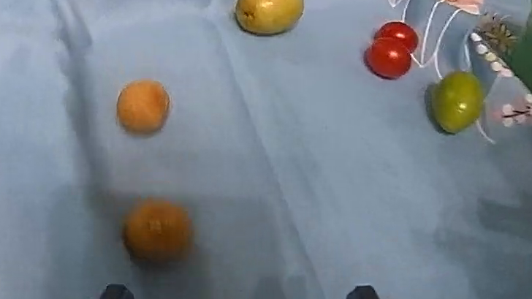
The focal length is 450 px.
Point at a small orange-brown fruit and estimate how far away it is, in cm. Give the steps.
Position in the image: (142, 104)
Opposite edges: (143, 80), (143, 134)
Span in the image = 134 − 80 = 54 px
Physical span ≈ 2.6 cm
Distance = focal length × physical span ÷ span in the image = 450 × 2.6 ÷ 54 = 21.7 cm
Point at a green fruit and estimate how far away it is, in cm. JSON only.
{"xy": [272, 6], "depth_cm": 26.6}
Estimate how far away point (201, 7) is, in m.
0.28
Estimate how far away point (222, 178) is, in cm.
21.3
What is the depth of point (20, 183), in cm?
17.5
